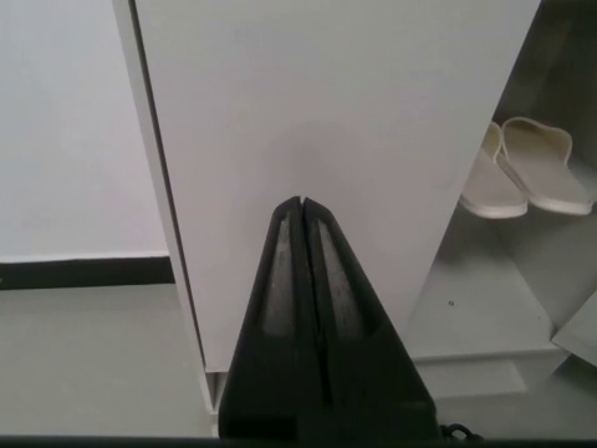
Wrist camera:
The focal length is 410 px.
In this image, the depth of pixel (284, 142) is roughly 0.317 metres.
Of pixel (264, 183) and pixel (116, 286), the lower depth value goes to pixel (264, 183).
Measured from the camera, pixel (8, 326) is 0.748 metres away.
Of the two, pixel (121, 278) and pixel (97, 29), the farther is pixel (121, 278).
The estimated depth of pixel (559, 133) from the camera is 0.543 metres.
